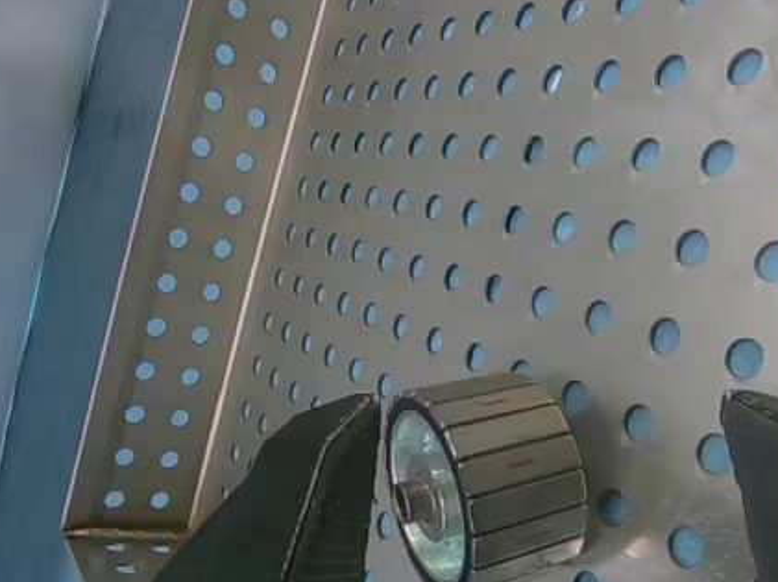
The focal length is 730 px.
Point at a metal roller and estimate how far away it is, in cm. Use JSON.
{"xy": [483, 457], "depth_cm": 10.9}
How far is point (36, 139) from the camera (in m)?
0.46
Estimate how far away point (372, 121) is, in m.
0.20
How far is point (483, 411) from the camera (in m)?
0.11
